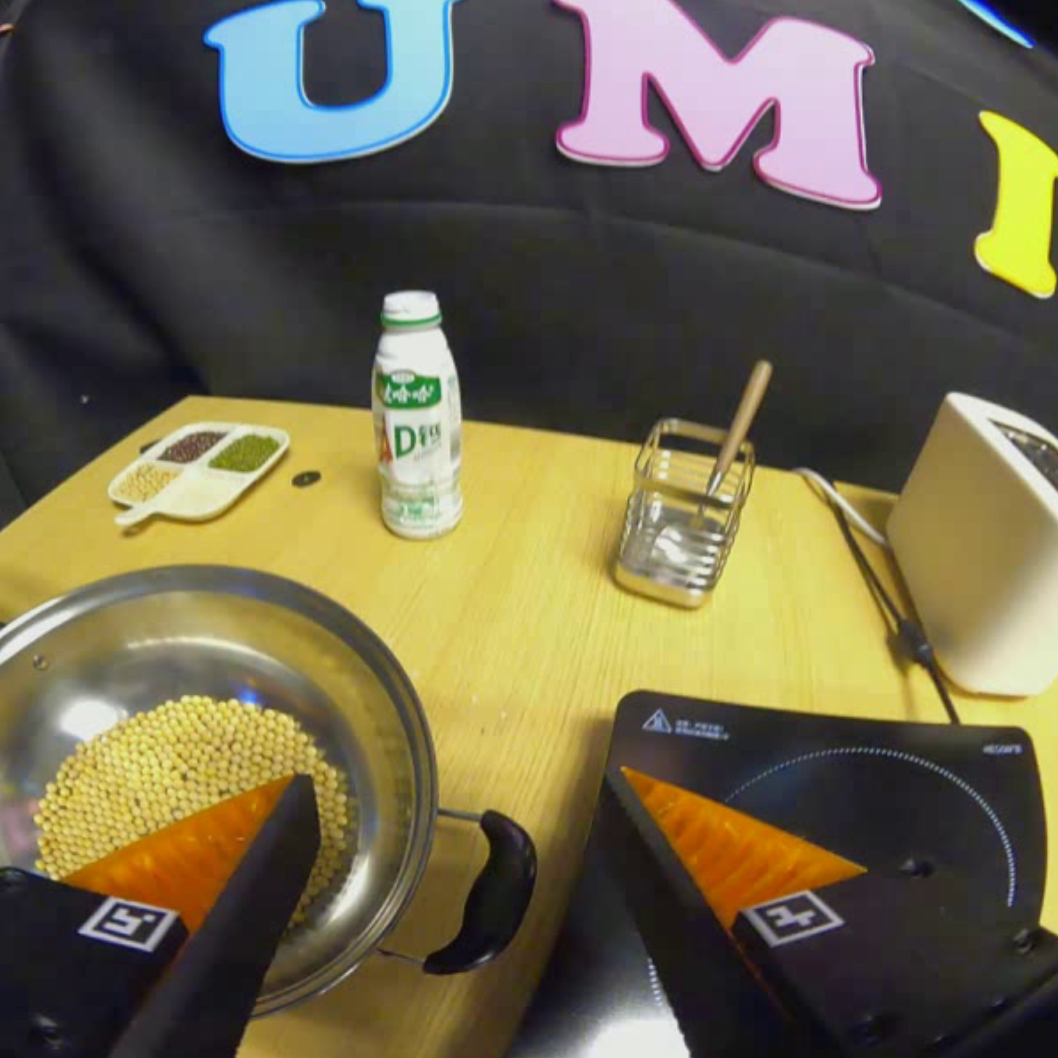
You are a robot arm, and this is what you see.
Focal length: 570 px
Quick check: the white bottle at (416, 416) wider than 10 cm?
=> no
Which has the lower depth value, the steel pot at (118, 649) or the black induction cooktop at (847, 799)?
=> the black induction cooktop
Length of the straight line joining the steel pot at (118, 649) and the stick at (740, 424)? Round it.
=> 46 cm
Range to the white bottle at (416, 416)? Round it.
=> 39 cm
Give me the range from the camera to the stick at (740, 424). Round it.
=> 39 cm
